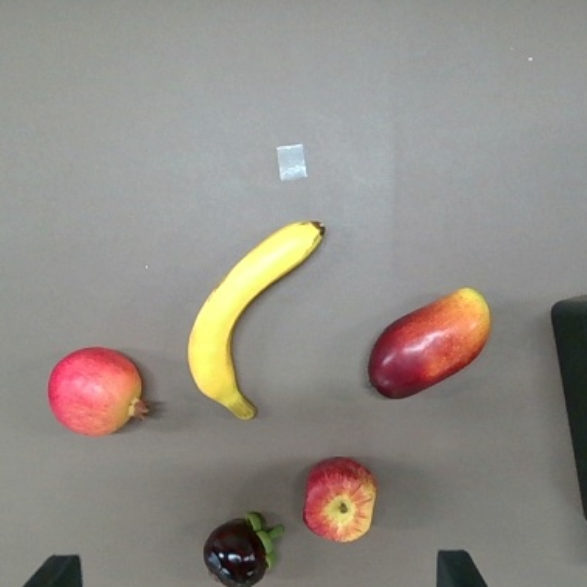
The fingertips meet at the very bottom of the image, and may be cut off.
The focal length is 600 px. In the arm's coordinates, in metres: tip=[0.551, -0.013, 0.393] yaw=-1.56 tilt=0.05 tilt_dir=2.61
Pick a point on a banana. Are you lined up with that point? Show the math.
Banana: pixel (215, 323)
Going straight down, the gripper lands at: (301, 350)
Error right in the image ≈ -0.073 m
Error up in the image ≈ 0.030 m
Image right, in the arm's axes = (cos(yaw), sin(yaw)) = (cos(-1.56), sin(-1.56)) = (0.011, -1.000)
Image up, in the arm's axes = (-sin(yaw), cos(yaw)) = (1.000, 0.011)
Move = error right × image right + error up × image up = -0.073 × (0.011, -1.000) + 0.030 × (1.000, 0.011) = (0.029, 0.073) m
Target = tip + move = (0.551, -0.013) + (0.029, 0.073) = (0.580, 0.060) m
Length of the move = √(0.029² + 0.073²) = 0.079 m
Lined up (within 0.02 m)? 0.079 ≥ 0.02, so no
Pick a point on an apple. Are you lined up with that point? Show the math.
Apple: pixel (339, 499)
Going straight down, the gripper lands at: (301, 350)
Error right in the image ≈ 0.033 m
Error up in the image ≈ -0.118 m
Image right, in the arm's axes = (cos(yaw), sin(yaw)) = (cos(-1.56), sin(-1.56)) = (0.011, -1.000)
Image up, in the arm's axes = (-sin(yaw), cos(yaw)) = (1.000, 0.011)
Move = error right × image right + error up × image up = 0.033 × (0.011, -1.000) + (-0.118) × (1.000, 0.011) = (-0.118, -0.034) m
Target = tip + move = (0.551, -0.013) + (-0.118, -0.034) = (0.433, -0.047) m
Length of the move = √((-0.118)² + (-0.034)²) = 0.123 m
Lined up (within 0.02 m)? 0.123 ≥ 0.02, so no
